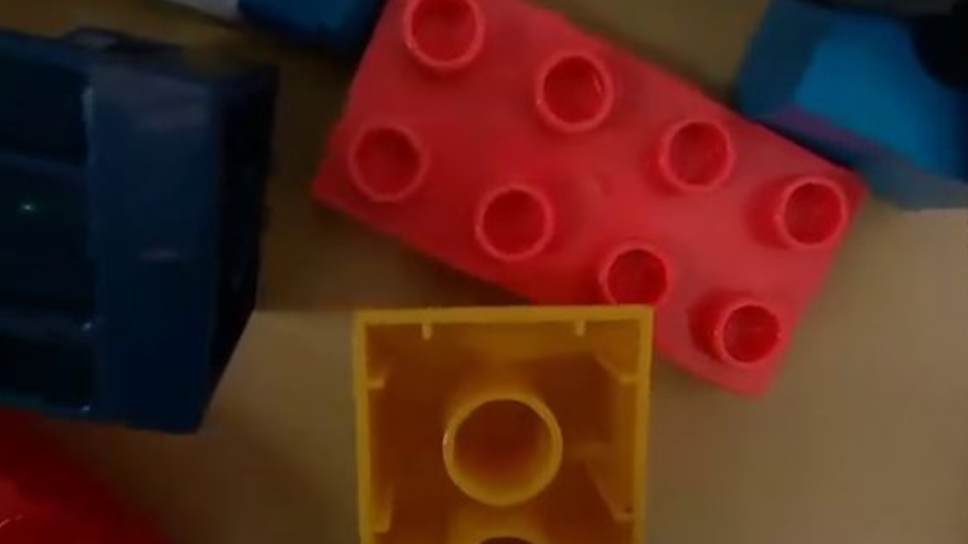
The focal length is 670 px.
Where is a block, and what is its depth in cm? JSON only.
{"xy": [503, 414], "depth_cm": 8.0}
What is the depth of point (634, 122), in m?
0.08
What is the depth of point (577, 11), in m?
0.09
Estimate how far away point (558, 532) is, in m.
0.08
